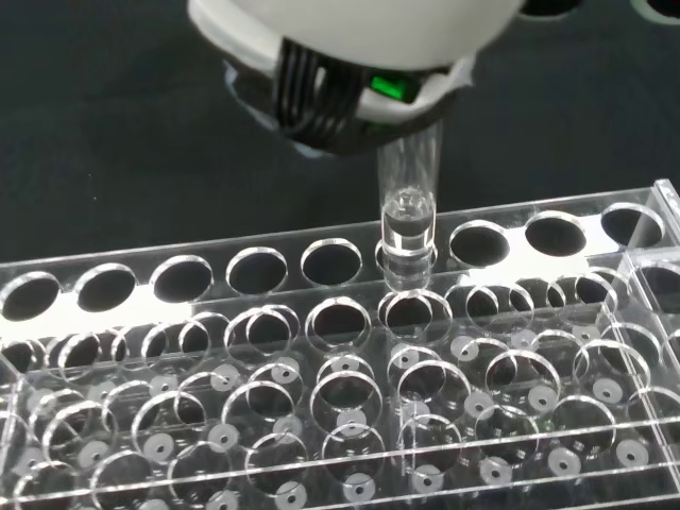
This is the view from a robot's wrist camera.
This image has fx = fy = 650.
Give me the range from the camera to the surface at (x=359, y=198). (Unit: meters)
0.329 m.
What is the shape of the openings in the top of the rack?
The openings in the top of the rack are circular.
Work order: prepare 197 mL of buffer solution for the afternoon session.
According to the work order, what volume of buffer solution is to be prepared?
197 mL
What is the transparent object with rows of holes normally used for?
It is normally used for holding test tubes upright.
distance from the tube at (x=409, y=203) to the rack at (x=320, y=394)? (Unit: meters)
0.082 m.
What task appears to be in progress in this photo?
A gripper appears to be placing a test tube into a rack or removing it from one.
